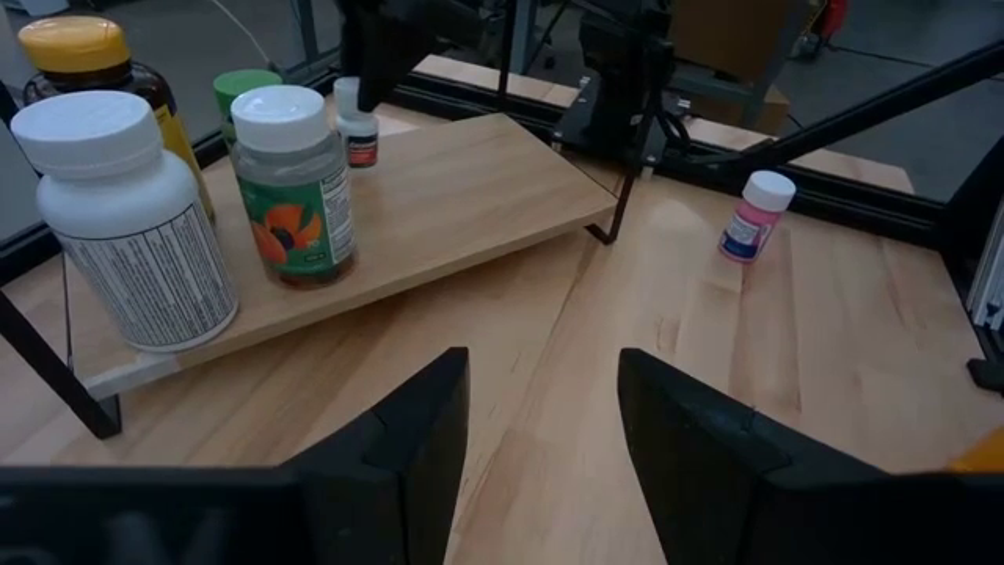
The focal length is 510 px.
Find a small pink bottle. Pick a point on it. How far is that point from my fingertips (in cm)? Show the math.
Where the fingertips would meet: at (552, 375), depth ≈ 11.0 cm
Small pink bottle: at (769, 193), depth ≈ 42.9 cm
Ahead = object depth - fingertip depth = 42.9 - 11.0 = 31.9 cm
Right of the fingertips ≈ 21.4 cm
Down from the fingertips ≈ -9.8 cm
Distance = √(ahead² + right² + down²) = √(31.9² + 21.4² + (-9.8)²) = 39.6 cm
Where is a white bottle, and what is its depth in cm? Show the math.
Location: (120, 206)
Opposite edges: (56, 98), (208, 340)
Apparent span = √((208 - 56)² + (340 - 98)²) = 286 px
Actual span ≈ 13.6 cm
Depth = focal length · actual span / apparent span = 510 · 13.6 / 286 = 24.3 cm
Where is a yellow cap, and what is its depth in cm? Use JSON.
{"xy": [74, 44], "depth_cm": 26.6}
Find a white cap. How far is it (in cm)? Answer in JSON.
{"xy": [85, 132], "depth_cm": 21.0}
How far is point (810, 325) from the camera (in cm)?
42.0
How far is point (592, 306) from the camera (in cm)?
41.3
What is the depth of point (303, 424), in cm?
31.3
